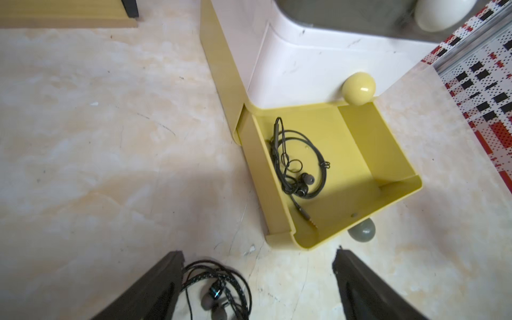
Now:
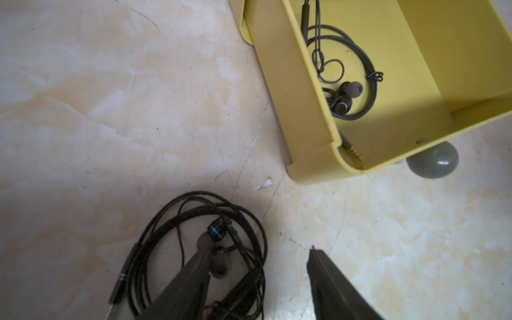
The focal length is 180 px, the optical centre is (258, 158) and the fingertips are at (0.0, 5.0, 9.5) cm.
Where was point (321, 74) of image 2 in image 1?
[288, 167]
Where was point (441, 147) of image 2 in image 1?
[365, 222]
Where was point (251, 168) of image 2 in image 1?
[240, 238]
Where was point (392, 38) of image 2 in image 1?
[336, 135]
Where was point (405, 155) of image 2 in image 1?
[342, 231]
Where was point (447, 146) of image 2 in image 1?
[368, 220]
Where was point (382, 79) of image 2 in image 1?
[329, 167]
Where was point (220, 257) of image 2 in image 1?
[218, 312]
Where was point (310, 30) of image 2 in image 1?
[279, 136]
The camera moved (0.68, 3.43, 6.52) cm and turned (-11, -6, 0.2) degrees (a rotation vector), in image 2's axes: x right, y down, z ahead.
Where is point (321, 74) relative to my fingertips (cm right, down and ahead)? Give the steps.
In image 1: (288, 167)
Lens distortion: small, but non-square pixels can throw off triangulation
Depth ≈ 16.3 cm
Right of the camera ≈ 5.7 cm
Down from the camera ≈ -7.1 cm
Offset = (right, down, depth) - fingertips = (5.7, -7.1, 16.3) - (0.0, 5.0, 9.5) = (5.7, -12.1, 6.8) cm
Between the fingers? no
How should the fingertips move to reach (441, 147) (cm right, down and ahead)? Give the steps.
In image 1: (365, 222)
Lens distortion: small
Without the rotation = (365, 222) rotated by (11, 6, -0.2) degrees = (386, 188)
Shift in x = 386 - 441 = -55 px
Pixels from centre = 386 - 258 = 128 px
Depth = (focal length × move right - pixels from centre × move ahead) / shift = (180 × 0.68 - 128 × 6.52) / (-55) = (122.4 - 834.56) / (-55) = -712.16 / (-55) = 12.9 cm
Right of the camera = (x - centre x) × depth / focal length = (441 - 258) × 12.9 / 180 = 13.1 cm
Down from the camera = (y - centre y) × depth / focal length = (147 - 158) × 12.9 / 180 = -0.8 cm
Offset = (right, down, depth) - fingertips = (13.1, -0.8, 12.9) - (0.0, 5.0, 9.5) = (13.1, -5.8, 3.4) cm
Between the fingers? no
